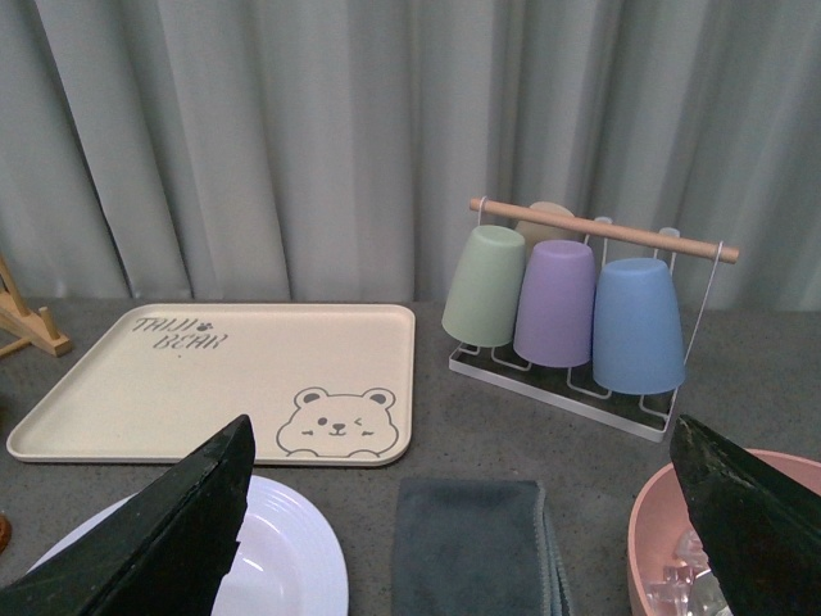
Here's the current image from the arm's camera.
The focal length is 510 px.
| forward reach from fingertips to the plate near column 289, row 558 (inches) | 5.8 |
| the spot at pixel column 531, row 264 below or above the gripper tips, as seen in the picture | above |
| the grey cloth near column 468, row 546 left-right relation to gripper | right |
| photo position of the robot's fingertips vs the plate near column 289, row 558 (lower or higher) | higher |
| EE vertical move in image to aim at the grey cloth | down |
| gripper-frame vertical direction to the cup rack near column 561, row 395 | down |
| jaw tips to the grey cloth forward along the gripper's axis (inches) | 6.4 |
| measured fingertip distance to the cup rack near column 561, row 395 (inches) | 17.5 |
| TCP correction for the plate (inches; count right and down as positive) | -3.7, +10.2 |
